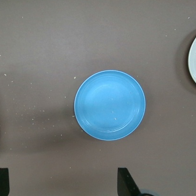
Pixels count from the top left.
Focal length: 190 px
the blue plate @ 110,104 less than 30 in from the end effector fingertips
yes

